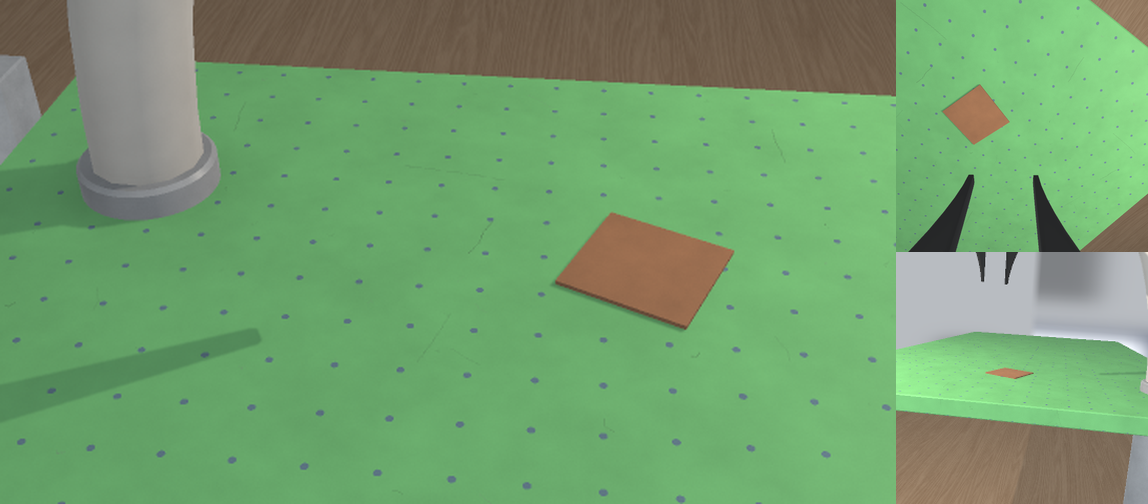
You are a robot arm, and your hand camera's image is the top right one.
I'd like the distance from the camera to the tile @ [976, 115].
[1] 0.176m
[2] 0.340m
2
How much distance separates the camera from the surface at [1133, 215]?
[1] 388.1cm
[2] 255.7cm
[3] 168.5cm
3
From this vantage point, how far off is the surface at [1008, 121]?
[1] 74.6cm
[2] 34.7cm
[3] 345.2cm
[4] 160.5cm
2
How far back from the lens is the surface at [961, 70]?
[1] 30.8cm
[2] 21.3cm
1
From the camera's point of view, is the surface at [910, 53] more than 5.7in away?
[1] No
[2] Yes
2
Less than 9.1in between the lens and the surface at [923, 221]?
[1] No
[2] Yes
1
